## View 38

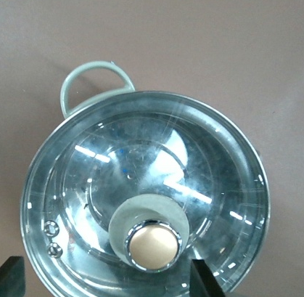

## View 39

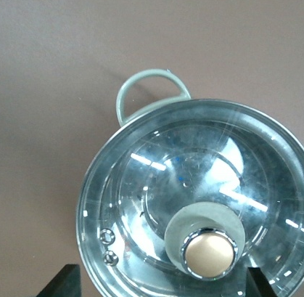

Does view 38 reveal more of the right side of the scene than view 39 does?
Yes.

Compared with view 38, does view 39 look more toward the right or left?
Left.

